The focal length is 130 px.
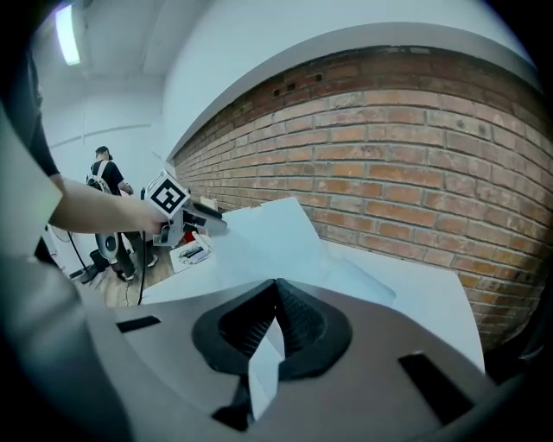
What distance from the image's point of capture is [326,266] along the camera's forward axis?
36.3 centimetres

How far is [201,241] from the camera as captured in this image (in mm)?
1111

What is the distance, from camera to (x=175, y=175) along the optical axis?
1.867 metres

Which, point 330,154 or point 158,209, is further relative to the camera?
point 330,154

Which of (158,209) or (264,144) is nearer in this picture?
(158,209)

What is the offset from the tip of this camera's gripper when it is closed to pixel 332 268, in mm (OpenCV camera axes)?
(168, 99, 247)

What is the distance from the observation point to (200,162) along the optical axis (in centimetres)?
105.2

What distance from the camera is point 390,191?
0.316m

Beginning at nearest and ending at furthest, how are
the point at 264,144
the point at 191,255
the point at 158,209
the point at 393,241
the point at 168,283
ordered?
the point at 158,209 < the point at 168,283 < the point at 393,241 < the point at 264,144 < the point at 191,255

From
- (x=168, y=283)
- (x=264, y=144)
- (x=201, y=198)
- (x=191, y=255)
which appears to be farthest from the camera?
(x=201, y=198)

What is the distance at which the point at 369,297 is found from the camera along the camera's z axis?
241 mm

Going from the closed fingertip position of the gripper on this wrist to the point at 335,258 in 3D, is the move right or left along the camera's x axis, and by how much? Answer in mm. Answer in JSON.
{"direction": "right", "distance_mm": 197}

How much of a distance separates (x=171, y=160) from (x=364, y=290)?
108.11 inches

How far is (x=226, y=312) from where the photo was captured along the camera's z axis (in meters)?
0.057

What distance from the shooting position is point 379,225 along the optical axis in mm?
360

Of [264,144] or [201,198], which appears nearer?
[264,144]

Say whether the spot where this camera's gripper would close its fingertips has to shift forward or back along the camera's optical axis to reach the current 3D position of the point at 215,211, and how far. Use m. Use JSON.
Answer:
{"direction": "forward", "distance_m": 0.246}

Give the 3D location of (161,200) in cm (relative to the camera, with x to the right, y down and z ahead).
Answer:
(-22.1, -3.0, 19.8)

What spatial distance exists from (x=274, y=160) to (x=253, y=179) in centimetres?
17.2

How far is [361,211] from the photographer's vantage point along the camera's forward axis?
388 mm

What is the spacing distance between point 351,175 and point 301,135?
23.5 cm

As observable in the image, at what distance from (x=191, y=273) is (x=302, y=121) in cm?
64.7

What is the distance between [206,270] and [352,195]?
1.721ft

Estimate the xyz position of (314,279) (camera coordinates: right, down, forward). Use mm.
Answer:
(99, 166, 318)

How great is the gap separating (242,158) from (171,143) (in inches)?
50.87

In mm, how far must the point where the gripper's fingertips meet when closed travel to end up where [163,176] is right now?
258

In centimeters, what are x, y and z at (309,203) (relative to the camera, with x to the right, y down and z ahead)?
(12.8, -5.3, 50.5)
